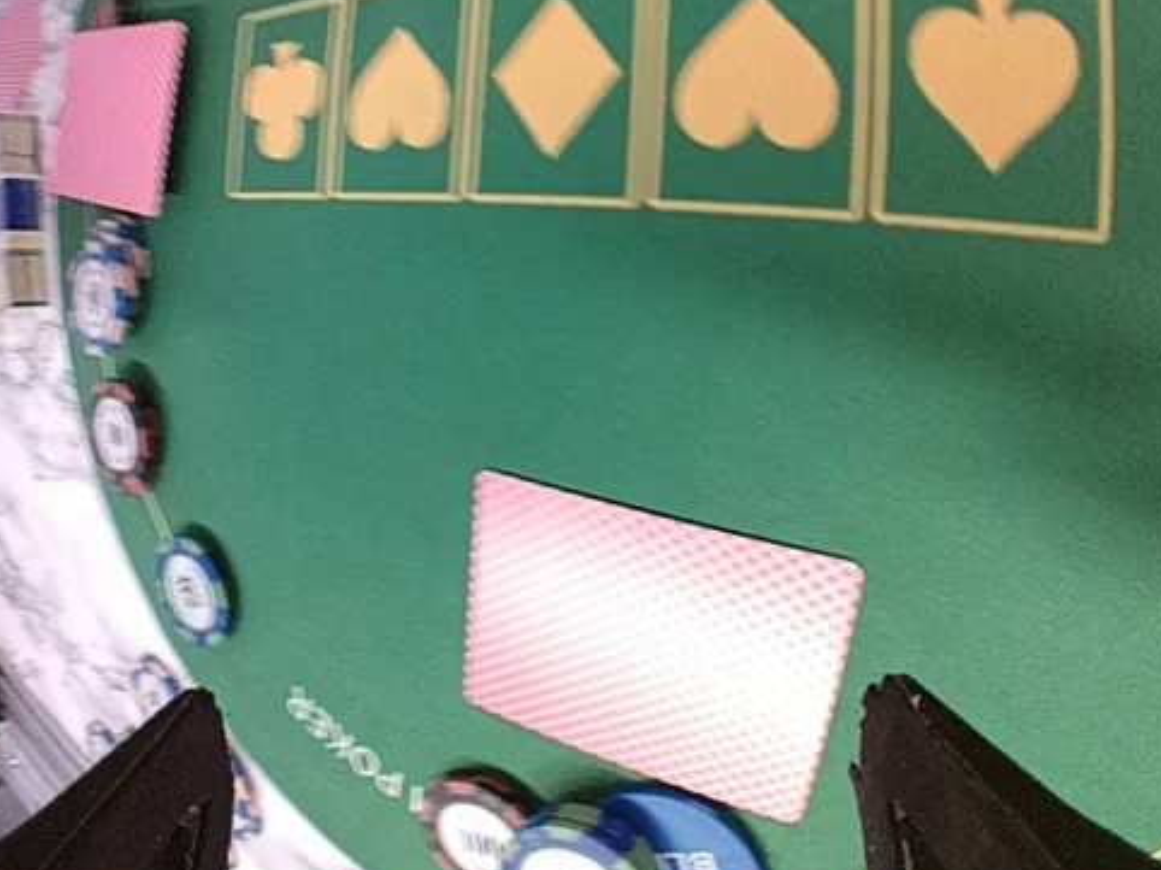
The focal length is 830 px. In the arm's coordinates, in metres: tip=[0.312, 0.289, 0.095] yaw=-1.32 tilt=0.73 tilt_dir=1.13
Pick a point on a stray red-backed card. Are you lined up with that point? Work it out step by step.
Stray red-backed card: pixel (668, 647)
Where the gripper would land if lowered straight down: (759, 578)
Offset right in the picture ≈ -0.020 m
Offset up in the picture ≈ -0.018 m
Picture right, in the arm's axes = (cos(yaw), sin(yaw)) = (cos(-1.32), sin(-1.32)) = (0.248, -0.969)
Picture up, in the arm's axes = (-sin(yaw), cos(yaw)) = (0.969, 0.248)
Move = offset right × picture right + offset up × picture up = -0.020 × (0.248, -0.969) + (-0.018) × (0.969, 0.248) = (-0.022, 0.015) m
Target = tip + move = (0.312, 0.289) + (-0.022, 0.015) = (0.290, 0.304) m
Distance to move = √((-0.022)² + 0.015²) = 0.027 m
Lined up (within 0.02 m)? 0.027 ≥ 0.02, so no
